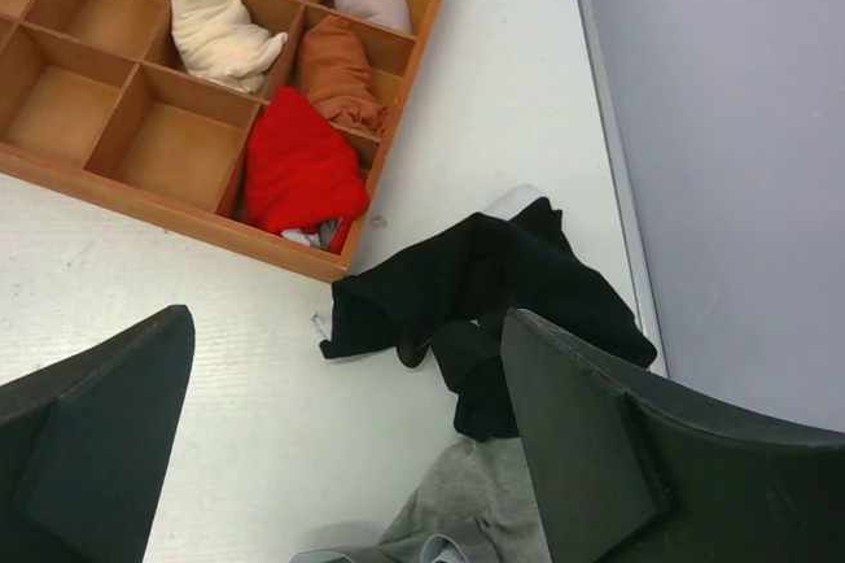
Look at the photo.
Query: tcp to the wooden compartment tray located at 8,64 along the approach axis, how far
A rough figure will do.
Result: ~25 cm
Query: Left/right offset of the wooden compartment tray with respect to the end effector? A rough figure will do.
Result: 23 cm to the left
Query: Is the dark garment located at 432,300 less than 34 cm from the gripper's fingertips? Return a boolean.
Result: true
Query: From where this photo was taken, how far away is the pale grey-white garment located at 465,520? A rough figure will do.
Result: ~31 cm
